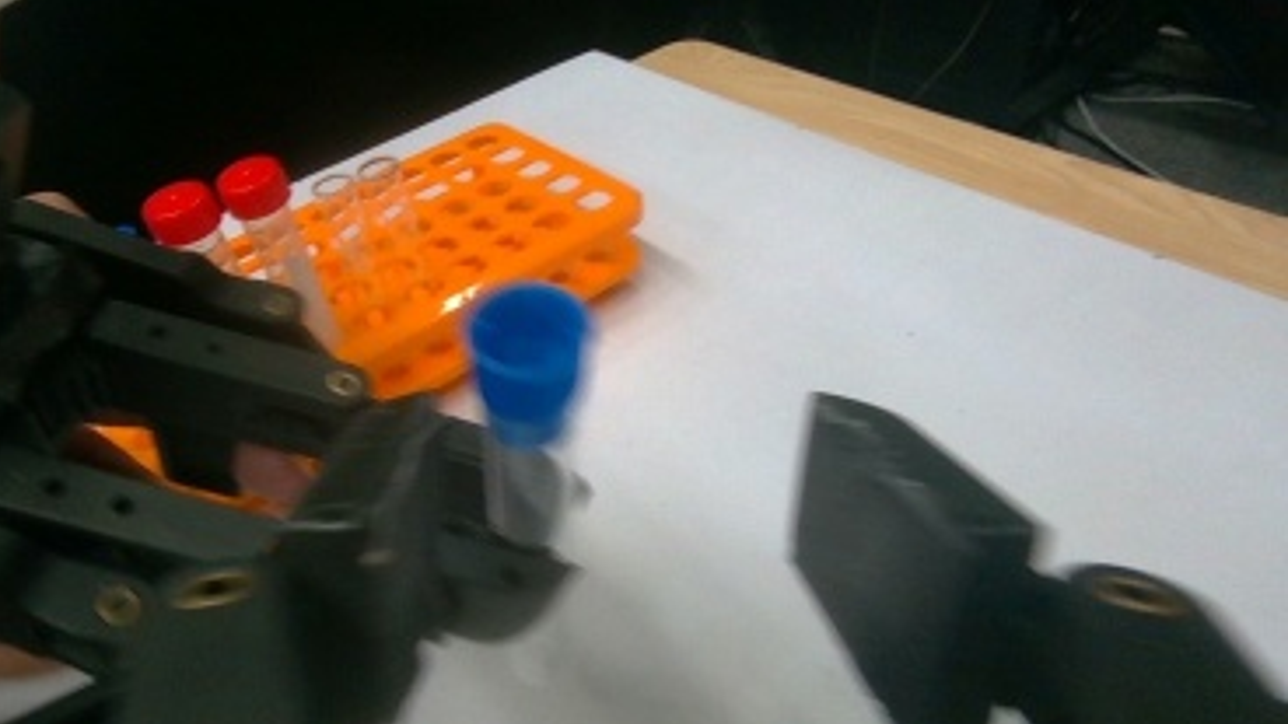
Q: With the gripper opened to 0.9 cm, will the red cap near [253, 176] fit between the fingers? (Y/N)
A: N
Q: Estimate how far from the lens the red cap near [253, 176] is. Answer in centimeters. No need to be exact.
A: 23
